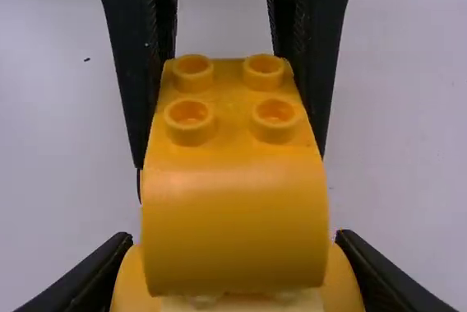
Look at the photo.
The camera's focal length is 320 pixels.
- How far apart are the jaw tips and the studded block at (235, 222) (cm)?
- Around 3.8 cm to the studded block at (235, 222).
